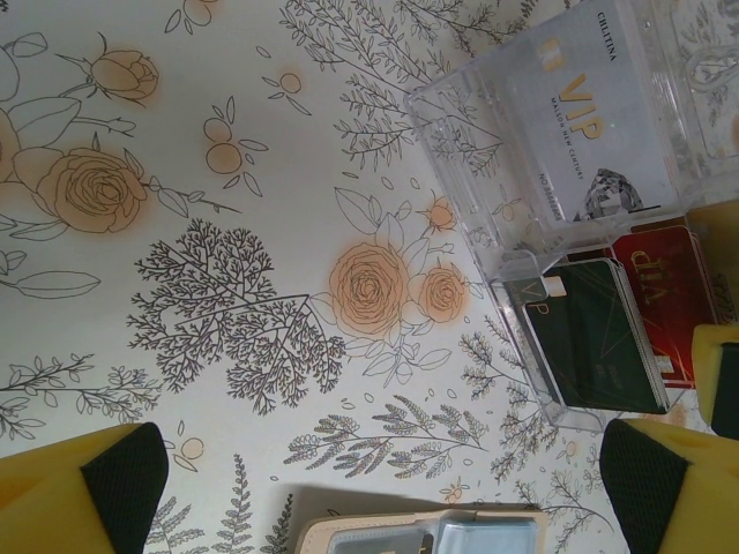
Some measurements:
Q1. Relative to the white VIP card at column 577, row 127, is the dark card at column 595, row 336 up or down in the image?
A1. down

Q2. what sideways direction should the white VIP card at column 577, row 127 move in to be centred in the image horizontally?
A2. left

Q3. to avoid bumping into the dark card at column 595, row 336, should the gripper go left or right?
A3. left

Q4. Does a forward move of 50 millimetres leave the gripper's fingertips short of the dark card at column 595, row 336? Yes or no?
A4. yes

Q5. Would a 58 millimetres advance along the gripper axis move the fingertips beyond the level of the white VIP card at column 577, row 127? Yes or no?
A5. no

